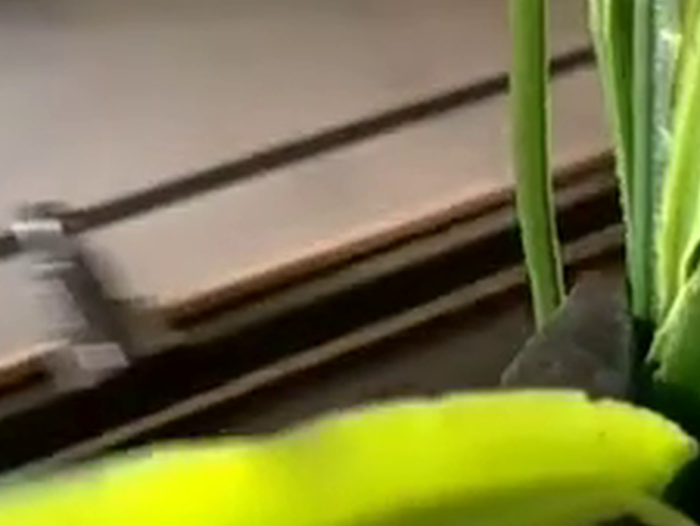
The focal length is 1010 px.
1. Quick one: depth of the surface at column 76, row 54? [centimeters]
Roughly 233.8 centimeters.
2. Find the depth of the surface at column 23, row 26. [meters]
It's 2.463 meters away.
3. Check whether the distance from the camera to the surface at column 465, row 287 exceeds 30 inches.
No.
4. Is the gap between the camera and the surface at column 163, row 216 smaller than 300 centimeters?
Yes.
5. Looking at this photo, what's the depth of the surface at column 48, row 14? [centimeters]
That's 250.3 centimeters.
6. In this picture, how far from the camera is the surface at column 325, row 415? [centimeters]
That's 29.7 centimeters.
